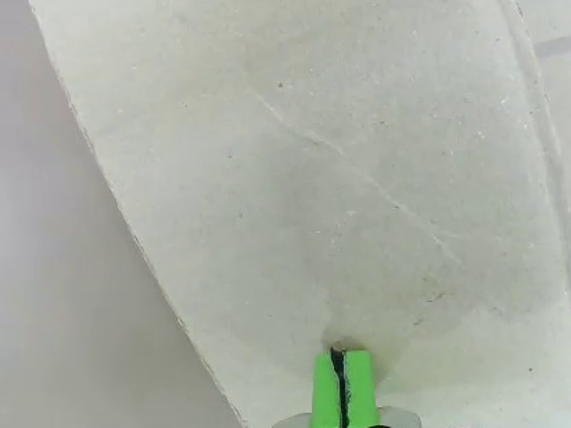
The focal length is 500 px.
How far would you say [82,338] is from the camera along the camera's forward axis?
0.858ft

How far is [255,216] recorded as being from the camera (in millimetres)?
129

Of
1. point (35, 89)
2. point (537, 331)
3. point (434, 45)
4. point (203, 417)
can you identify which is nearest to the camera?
point (434, 45)

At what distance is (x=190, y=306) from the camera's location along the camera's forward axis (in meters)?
0.14

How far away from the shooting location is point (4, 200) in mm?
236

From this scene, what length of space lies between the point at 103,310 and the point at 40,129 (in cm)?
10.0

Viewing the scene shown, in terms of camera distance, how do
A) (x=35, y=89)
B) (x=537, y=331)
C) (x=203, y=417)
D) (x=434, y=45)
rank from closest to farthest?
(x=434, y=45) → (x=537, y=331) → (x=35, y=89) → (x=203, y=417)

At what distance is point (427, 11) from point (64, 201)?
7.67 inches

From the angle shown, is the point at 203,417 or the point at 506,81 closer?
the point at 506,81

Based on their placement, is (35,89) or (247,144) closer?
(247,144)

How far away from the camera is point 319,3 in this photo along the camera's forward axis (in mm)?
110

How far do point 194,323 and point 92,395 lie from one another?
0.587ft

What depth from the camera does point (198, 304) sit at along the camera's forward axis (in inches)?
5.50

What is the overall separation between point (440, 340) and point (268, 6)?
0.328ft

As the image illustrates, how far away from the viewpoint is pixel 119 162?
0.421 feet

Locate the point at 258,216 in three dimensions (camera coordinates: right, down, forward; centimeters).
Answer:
(-0.7, 0.1, 12.9)

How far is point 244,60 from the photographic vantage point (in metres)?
0.12

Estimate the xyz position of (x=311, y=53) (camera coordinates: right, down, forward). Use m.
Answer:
(0.006, -0.038, 0.114)

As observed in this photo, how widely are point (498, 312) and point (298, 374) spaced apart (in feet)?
0.20

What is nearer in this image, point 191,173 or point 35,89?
point 191,173

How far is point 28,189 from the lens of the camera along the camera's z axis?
0.23 meters

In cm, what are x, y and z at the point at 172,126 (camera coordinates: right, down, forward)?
(-2.9, -2.2, 12.4)

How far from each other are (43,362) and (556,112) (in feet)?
1.01
